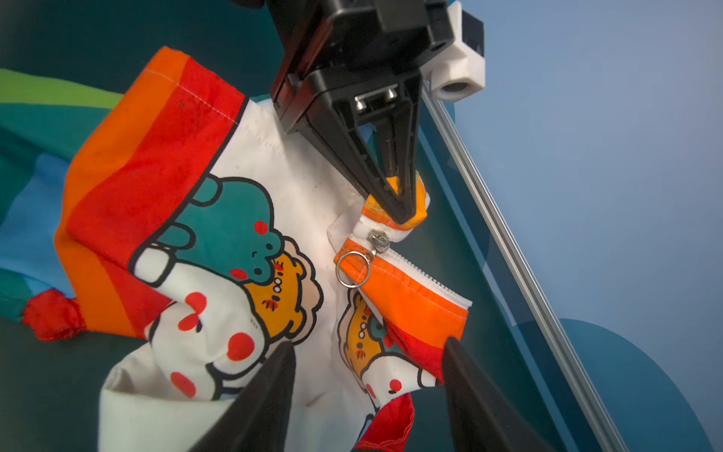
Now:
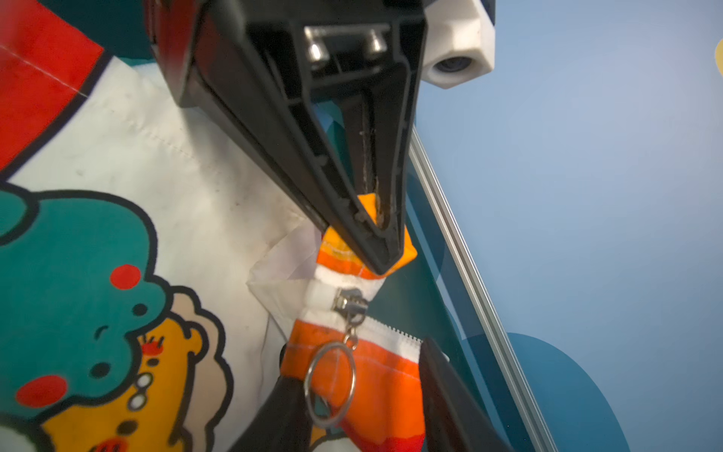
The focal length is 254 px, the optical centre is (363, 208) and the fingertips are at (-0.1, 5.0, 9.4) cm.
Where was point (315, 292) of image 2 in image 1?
[358, 227]
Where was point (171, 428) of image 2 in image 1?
[295, 305]
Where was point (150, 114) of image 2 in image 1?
[267, 131]
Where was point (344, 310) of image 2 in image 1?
[372, 240]
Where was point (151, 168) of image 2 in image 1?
[269, 163]
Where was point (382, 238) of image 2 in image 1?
[400, 201]
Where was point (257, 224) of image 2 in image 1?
[328, 201]
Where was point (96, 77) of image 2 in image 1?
[242, 112]
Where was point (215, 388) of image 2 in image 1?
[313, 294]
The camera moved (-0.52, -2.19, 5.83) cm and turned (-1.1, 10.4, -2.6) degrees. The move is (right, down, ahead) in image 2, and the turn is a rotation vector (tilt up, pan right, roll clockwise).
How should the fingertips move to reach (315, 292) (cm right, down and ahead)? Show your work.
Same point in image 1: (358, 227)
Lens distortion: small
Without the rotation = (358, 227) rotated by (1.1, -10.4, 2.6) degrees = (310, 221)
Shift in y = 221 - 292 = -71 px
Pixels from centre = 221 - 208 = 13 px
Depth = (focal length × move down - pixels from centre × move ahead) / shift = (254 × (-2.19) - 13 × 5.83) / (-71) = (-556.26 - 75.79) / (-71) = -632.05 / (-71) = 8.9 cm
Right of the camera ≈ -1.7 cm
Down from the camera ≈ 2.7 cm
From the fingertips = (right, down, depth) - fingertips = (-1.7, 2.7, 8.9) - (-0.1, 5.0, 9.4) = (-1.6, -2.3, -0.5) cm
If I closed now, would that point be between the fingertips? no
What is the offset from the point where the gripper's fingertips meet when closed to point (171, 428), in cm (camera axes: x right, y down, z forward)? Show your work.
Same point in image 1: (295, 305)
Lens distortion: small
Without the rotation = (295, 305) rotated by (1.1, -10.4, 2.6) degrees = (239, 302)
Shift in y = 302 - 428 = -126 px
Pixels from centre = 302 - 208 = 94 px
Depth = (focal length × move down - pixels from centre × move ahead) / shift = (254 × (-2.19) - 94 × 5.83) / (-126) = (-556.26 - 548.02) / (-126) = -1104.28 / (-126) = 8.8 cm
Right of the camera ≈ -6.7 cm
Down from the camera ≈ 7.2 cm
From the fingertips = (right, down, depth) - fingertips = (-6.7, 7.2, 8.8) - (-0.1, 5.0, 9.4) = (-6.6, 2.2, -0.6) cm
If I closed now, would that point be between the fingertips? no
